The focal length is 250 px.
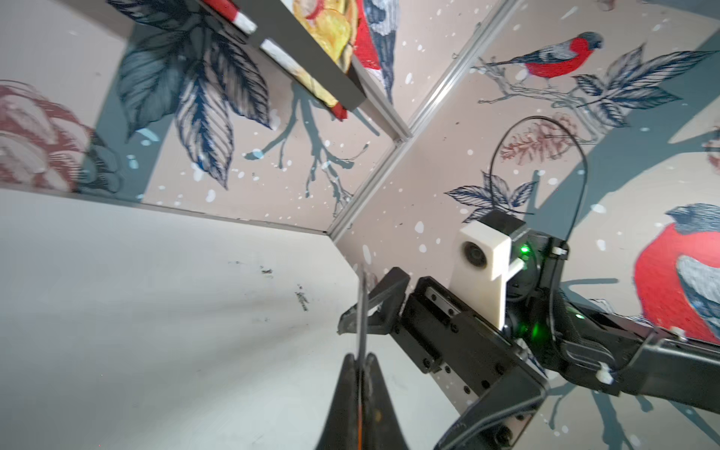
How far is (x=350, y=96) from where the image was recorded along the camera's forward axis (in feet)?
1.361

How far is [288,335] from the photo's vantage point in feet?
1.431

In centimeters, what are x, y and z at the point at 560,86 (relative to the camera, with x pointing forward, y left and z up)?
(62.4, -50.1, 30.8)

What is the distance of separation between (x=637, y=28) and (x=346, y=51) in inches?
26.61

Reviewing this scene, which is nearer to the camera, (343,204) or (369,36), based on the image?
(369,36)

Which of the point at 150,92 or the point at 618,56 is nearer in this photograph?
the point at 150,92

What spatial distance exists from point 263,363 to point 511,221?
0.368 meters

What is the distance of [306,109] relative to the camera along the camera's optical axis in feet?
1.891

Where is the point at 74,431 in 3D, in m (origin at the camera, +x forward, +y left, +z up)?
(0.211, 0.238, -0.166)

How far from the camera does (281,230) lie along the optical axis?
68.8 centimetres

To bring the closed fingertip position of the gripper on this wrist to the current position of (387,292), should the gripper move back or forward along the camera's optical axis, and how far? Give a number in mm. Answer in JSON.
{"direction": "forward", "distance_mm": 133}

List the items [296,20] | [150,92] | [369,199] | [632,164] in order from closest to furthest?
[296,20] → [150,92] → [632,164] → [369,199]

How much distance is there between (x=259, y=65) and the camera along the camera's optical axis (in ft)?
1.513

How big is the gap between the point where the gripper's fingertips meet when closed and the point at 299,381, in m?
0.356

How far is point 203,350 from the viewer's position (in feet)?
1.070

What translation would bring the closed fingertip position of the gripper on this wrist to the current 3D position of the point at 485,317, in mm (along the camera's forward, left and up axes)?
(118, -107, -26)

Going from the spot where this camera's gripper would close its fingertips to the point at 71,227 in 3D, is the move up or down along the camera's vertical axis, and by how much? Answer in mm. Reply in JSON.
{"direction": "up", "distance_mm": 41}

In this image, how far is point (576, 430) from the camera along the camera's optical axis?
0.550 m

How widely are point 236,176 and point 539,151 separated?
737 mm

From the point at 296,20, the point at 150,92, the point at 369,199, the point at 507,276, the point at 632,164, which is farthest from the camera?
the point at 369,199

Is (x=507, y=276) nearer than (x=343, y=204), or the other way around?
(x=507, y=276)

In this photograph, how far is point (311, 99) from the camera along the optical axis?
56.7cm

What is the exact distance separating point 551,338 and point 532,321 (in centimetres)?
2.2

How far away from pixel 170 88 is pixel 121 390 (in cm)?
38.8

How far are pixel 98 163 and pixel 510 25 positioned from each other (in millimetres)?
981

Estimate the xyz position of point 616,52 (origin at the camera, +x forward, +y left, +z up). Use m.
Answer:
(0.573, -0.588, 0.356)

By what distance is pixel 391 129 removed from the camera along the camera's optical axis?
2.581ft
